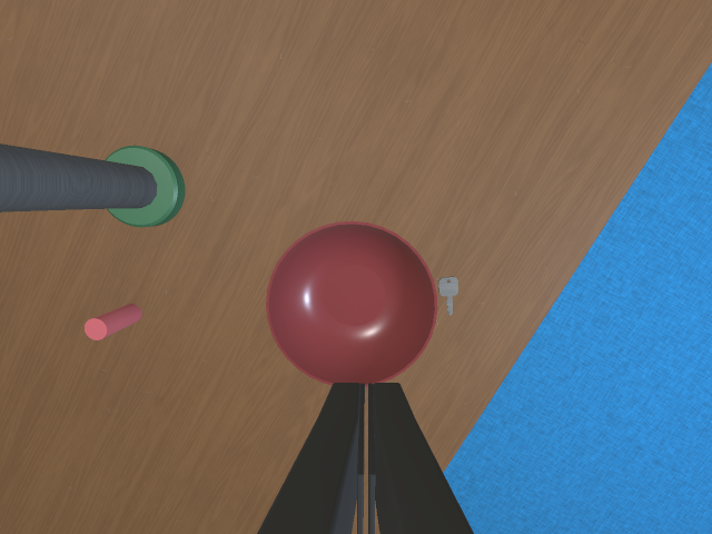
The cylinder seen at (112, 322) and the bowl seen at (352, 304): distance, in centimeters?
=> 26.3 centimeters
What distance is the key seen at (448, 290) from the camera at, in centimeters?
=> 46.0 centimeters
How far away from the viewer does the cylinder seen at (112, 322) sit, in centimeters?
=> 43.3 centimeters
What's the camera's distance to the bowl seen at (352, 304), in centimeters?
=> 46.7 centimeters
